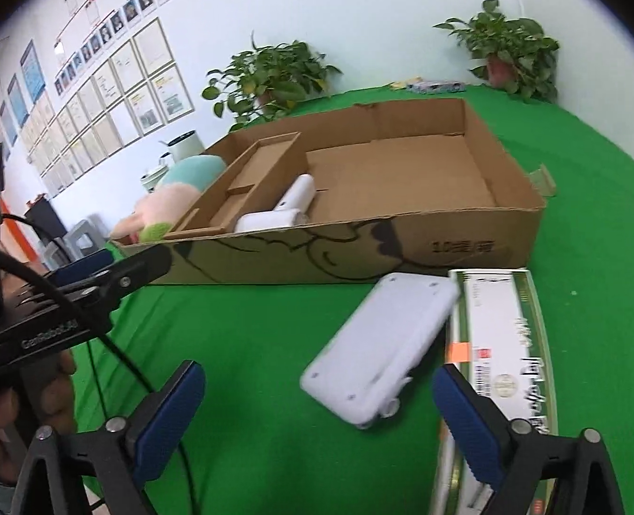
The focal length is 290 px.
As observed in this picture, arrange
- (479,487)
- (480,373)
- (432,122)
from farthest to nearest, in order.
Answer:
(432,122), (480,373), (479,487)

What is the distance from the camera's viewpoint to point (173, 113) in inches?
48.12

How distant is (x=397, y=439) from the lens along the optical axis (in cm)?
13.3

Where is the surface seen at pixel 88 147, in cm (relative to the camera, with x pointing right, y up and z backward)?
(-157.0, 79.3, -142.4)

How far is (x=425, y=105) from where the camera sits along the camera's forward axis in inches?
15.21

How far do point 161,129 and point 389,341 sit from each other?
64.26 inches

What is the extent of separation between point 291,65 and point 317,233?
37.37 inches

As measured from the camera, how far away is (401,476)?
4.56 inches

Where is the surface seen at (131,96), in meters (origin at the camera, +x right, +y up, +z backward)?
(-1.000, 0.904, -1.158)

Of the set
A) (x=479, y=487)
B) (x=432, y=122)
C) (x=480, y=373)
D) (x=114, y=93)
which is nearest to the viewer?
(x=479, y=487)

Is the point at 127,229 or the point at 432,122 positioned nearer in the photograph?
the point at 127,229

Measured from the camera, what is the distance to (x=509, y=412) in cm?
9.9

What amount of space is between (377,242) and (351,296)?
0.173 ft

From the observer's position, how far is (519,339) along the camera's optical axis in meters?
0.125

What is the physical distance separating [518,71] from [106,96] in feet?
6.403

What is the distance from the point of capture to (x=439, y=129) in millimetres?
405

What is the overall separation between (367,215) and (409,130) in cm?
23.2

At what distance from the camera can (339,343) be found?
0.510 feet

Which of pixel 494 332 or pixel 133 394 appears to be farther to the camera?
pixel 133 394

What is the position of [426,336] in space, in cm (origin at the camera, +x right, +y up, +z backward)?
(5.7, -4.0, -13.9)

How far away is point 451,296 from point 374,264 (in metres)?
0.068

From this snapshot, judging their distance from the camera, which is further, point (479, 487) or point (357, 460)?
point (357, 460)

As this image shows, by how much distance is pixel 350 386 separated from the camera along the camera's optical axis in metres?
0.131
